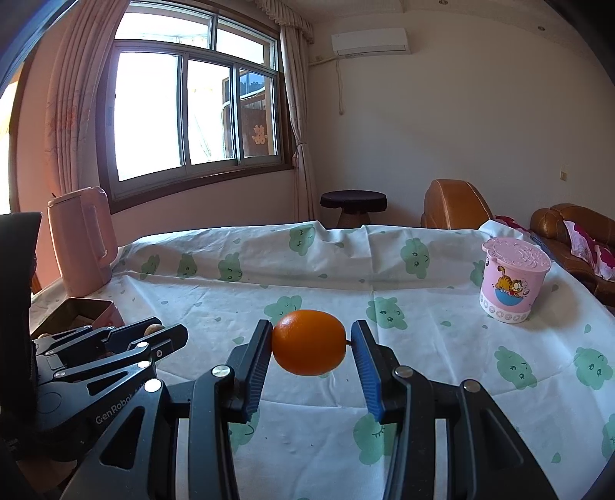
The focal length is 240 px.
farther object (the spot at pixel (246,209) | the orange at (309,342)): The spot at pixel (246,209)
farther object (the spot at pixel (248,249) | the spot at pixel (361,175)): The spot at pixel (361,175)
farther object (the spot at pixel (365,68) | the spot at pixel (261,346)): The spot at pixel (365,68)
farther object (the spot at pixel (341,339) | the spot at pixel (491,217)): The spot at pixel (491,217)
